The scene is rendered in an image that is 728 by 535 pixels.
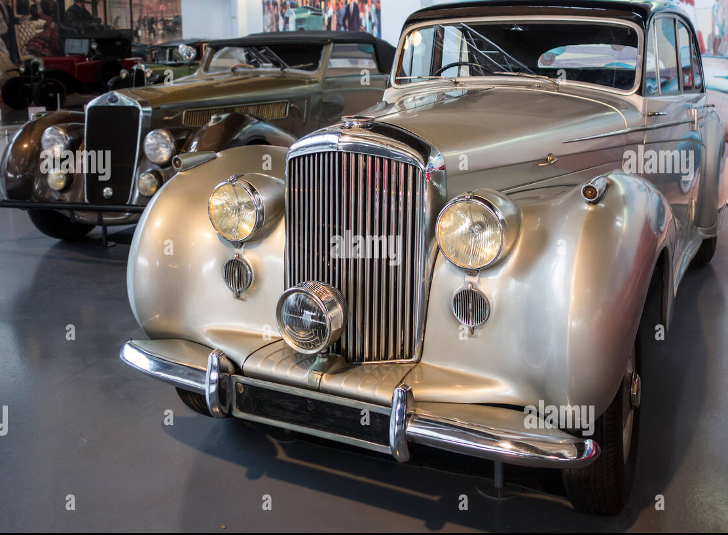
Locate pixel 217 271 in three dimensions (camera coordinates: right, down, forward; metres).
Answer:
(-0.53, 0.01, 2.53)

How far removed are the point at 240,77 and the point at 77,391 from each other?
12.6 ft

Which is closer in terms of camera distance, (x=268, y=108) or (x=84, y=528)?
(x=84, y=528)

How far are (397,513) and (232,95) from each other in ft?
14.5

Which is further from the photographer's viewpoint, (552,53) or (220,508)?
(552,53)

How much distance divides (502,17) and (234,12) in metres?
16.6

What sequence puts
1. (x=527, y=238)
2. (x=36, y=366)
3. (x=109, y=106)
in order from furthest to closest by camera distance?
(x=109, y=106) > (x=36, y=366) > (x=527, y=238)

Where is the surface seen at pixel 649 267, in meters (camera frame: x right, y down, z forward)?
(0.85, 0.00, 2.08)

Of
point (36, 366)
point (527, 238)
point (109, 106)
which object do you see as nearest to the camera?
point (527, 238)

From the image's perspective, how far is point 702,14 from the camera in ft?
23.3

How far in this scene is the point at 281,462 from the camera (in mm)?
2613

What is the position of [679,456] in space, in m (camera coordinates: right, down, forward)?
(1.18, 0.71, 2.61)

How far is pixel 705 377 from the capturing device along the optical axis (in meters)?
3.26

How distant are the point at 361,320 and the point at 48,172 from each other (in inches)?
154

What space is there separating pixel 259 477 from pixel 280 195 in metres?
1.02

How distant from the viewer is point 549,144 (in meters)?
2.69

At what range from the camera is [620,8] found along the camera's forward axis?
3.24 metres

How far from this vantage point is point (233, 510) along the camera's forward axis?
232 centimetres

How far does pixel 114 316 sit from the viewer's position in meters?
4.15

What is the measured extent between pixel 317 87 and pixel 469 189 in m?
4.37

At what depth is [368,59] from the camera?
7.00 m

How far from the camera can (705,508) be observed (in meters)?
2.29

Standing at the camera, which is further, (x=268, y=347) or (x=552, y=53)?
(x=552, y=53)
